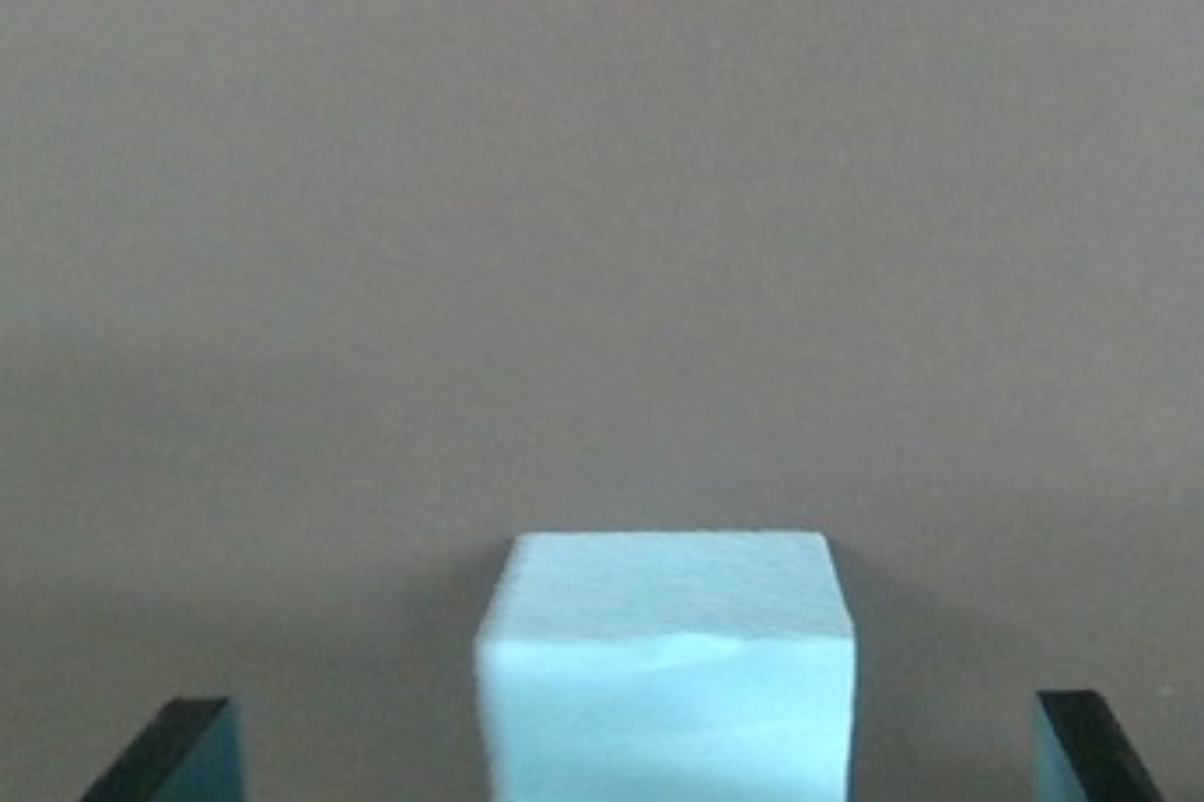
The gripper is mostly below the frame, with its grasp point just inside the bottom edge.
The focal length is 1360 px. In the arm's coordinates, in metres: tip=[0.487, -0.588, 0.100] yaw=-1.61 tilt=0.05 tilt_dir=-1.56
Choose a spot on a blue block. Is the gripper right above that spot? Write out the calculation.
Blue block: at (666, 761)
Going straight down, the gripper lands at: (650, 611)
Error right in the image ≈ 0.002 m
Error up in the image ≈ -0.023 m
Image right, in the arm's axes = (cos(yaw), sin(yaw)) = (cos(-1.61), sin(-1.61)) = (-0.039, -0.999)
Image up, in the arm's axes = (-sin(yaw), cos(yaw)) = (0.999, -0.039)
Move = error right · image right + error up · image up = 0.002 · (-0.039, -0.999) + (-0.023) · (0.999, -0.039) = (-0.023, -0.001) m
Goal = tip + move = (0.487, -0.588) + (-0.023, -0.001) = (0.464, -0.589) m
Distance to move = √((-0.023)² + (-0.001)²) = 0.023 m
Lined up (within 0.02 m)? 0.023 ≥ 0.02, so no
